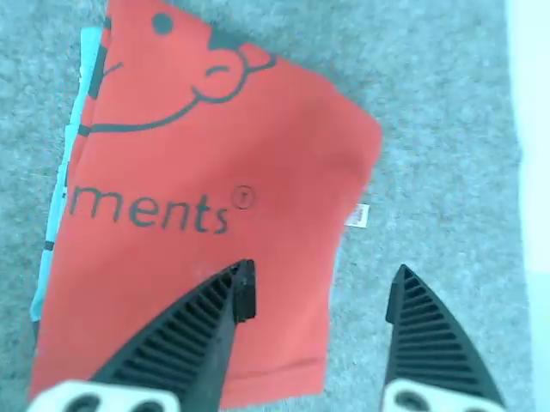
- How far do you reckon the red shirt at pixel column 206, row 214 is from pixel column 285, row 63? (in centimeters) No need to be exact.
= 9
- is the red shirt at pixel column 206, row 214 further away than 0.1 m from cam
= Yes
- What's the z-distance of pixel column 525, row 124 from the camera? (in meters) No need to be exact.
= 0.33
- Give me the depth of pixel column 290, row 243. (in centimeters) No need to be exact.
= 21
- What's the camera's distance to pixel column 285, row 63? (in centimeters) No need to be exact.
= 21
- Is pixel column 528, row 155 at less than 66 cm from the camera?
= Yes
